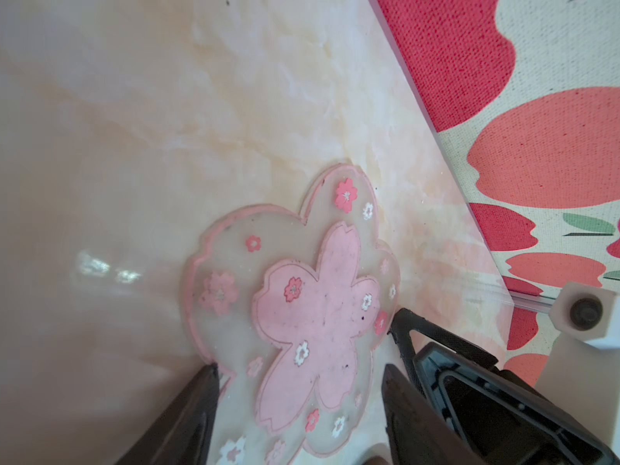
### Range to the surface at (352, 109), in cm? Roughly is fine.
14

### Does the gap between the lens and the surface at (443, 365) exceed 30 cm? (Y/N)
N

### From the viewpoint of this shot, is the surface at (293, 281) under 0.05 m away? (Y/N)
N

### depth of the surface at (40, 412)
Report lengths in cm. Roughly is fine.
6

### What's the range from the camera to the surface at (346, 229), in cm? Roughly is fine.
15

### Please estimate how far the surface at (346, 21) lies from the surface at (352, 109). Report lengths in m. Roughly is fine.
0.04

